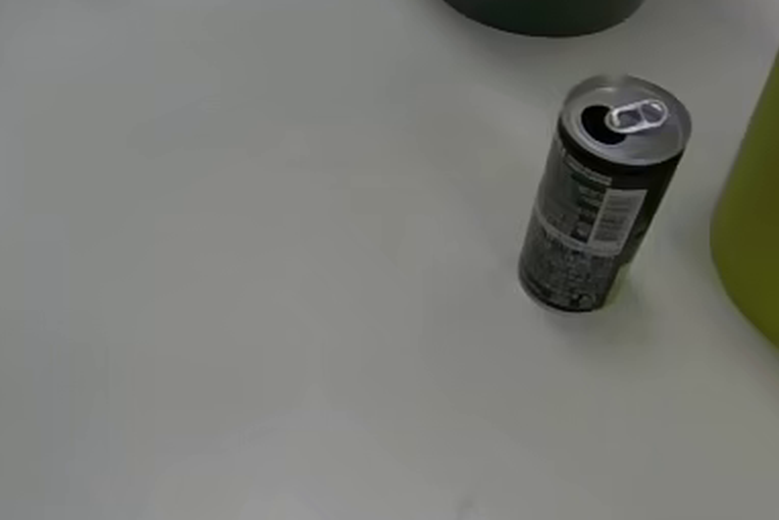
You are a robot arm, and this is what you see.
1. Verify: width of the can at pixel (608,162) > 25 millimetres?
Yes
